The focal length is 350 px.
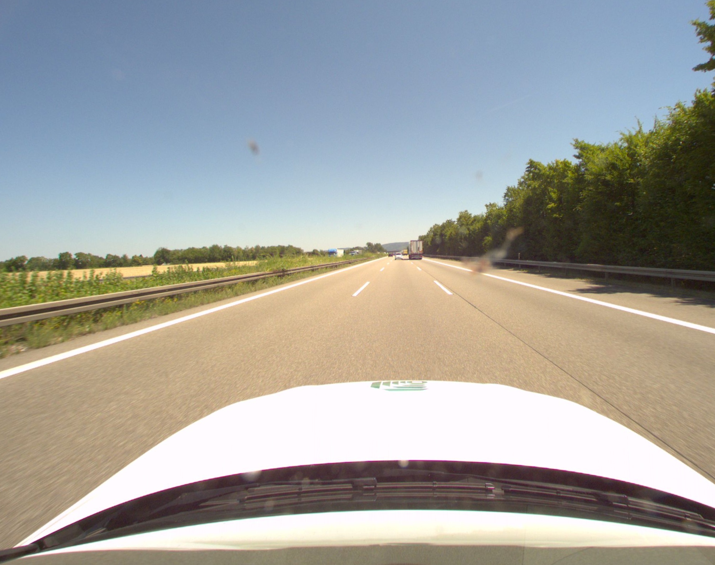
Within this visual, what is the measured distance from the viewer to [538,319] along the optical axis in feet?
24.1

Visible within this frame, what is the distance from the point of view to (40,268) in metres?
8.61

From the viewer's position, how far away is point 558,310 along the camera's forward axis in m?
8.34

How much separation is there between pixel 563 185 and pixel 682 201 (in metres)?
13.1

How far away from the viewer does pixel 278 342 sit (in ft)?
20.6

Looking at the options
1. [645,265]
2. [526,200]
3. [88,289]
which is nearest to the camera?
[88,289]

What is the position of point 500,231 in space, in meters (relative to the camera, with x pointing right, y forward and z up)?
(15.65, 36.29, 5.51)

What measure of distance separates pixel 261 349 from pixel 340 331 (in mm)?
1642

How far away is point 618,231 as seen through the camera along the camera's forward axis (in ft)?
54.7

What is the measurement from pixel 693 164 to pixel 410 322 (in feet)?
41.3

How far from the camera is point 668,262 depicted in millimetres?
12779

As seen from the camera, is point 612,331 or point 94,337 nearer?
point 612,331

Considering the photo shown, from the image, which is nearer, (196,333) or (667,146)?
(196,333)

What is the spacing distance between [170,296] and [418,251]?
6253 centimetres

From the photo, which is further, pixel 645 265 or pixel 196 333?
pixel 645 265

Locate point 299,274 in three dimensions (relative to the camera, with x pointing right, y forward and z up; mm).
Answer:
(-3713, 23742, 578)

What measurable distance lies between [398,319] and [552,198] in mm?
22716

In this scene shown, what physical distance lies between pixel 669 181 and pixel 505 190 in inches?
1021

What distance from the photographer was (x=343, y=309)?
976 cm

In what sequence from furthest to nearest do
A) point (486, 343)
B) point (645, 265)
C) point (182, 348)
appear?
point (645, 265) → point (182, 348) → point (486, 343)

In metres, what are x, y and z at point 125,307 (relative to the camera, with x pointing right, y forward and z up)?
(-5.82, 9.64, -0.57)

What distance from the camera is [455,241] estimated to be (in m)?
70.2

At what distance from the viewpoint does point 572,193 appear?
20.8 metres
